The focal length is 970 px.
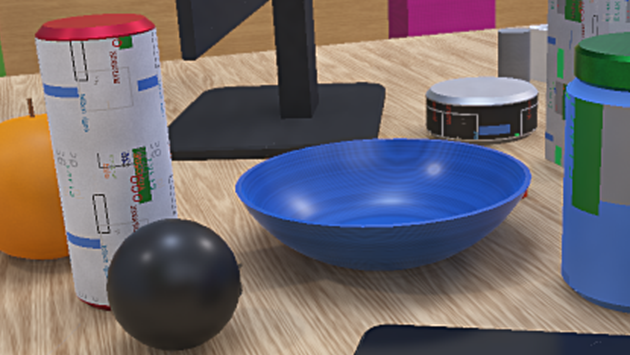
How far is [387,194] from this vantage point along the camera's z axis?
1.875 feet

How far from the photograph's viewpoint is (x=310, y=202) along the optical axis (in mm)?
559

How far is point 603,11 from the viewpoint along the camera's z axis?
1.870ft

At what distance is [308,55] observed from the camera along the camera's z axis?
769 millimetres

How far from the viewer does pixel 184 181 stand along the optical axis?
66.4 cm

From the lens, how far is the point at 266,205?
531 mm

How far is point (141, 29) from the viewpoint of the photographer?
0.435m

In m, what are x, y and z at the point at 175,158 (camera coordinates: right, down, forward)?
(-0.101, -0.013, 0.711)

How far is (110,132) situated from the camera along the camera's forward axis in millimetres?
435

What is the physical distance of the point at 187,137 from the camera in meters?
0.739
